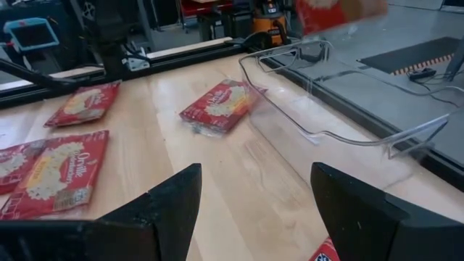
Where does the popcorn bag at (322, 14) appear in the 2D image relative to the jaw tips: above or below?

Above.

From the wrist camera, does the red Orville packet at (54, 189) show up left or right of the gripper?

Left.

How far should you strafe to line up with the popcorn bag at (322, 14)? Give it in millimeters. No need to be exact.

Right: 93 mm.

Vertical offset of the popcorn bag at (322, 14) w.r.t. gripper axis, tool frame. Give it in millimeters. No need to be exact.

Up: 89 mm.

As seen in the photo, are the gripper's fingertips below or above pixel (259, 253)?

Above.

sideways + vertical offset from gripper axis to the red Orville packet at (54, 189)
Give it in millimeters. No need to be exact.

Left: 245 mm and down: 121 mm.

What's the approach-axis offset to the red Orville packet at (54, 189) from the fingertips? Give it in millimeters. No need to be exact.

About 161 mm.

